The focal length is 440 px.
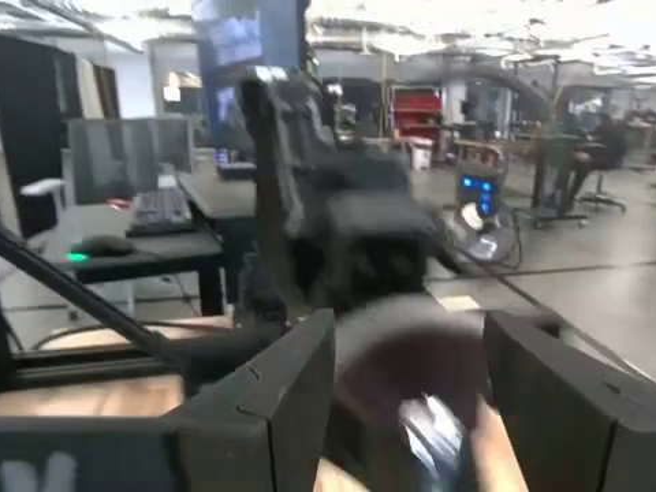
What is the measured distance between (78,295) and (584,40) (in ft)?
18.28

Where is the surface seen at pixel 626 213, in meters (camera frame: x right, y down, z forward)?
(3.415, -0.369, 4.776)

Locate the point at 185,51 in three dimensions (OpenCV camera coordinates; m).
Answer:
(-1.301, -1.791, 4.205)

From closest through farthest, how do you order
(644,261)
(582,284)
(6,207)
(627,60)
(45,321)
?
(45,321)
(582,284)
(644,261)
(6,207)
(627,60)

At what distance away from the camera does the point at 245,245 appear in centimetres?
101.4

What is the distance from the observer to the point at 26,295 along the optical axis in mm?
2863

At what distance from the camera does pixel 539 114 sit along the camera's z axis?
15.819ft

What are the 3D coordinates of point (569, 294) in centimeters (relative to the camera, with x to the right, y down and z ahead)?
(167.8, 33.7, 294.5)

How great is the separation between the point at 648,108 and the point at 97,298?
19.335 feet

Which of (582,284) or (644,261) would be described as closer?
(582,284)

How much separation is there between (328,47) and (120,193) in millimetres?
2879

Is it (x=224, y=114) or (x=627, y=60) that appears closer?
(x=224, y=114)

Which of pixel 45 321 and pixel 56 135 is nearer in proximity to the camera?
pixel 45 321

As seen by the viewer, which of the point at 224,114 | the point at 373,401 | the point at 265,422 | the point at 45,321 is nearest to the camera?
the point at 265,422

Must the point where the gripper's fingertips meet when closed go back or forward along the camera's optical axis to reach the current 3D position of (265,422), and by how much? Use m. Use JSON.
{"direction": "back", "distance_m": 0.049}

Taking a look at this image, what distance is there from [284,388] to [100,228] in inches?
46.43

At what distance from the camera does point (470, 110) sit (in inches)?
191.09

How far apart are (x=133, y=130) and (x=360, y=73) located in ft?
8.93

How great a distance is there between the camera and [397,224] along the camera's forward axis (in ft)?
0.69

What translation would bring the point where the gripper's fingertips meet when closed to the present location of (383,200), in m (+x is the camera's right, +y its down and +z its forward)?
(0.009, -0.043, 0.123)

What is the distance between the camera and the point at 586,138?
478.0 cm

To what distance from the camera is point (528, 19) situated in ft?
15.01

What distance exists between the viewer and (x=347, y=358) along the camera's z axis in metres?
0.17

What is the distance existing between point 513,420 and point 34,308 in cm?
315.7

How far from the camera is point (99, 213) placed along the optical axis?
50.34 inches

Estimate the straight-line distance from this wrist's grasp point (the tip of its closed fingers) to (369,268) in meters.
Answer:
0.11

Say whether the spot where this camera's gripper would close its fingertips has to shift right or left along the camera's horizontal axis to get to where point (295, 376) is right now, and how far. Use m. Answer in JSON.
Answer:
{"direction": "left", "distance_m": 0.025}
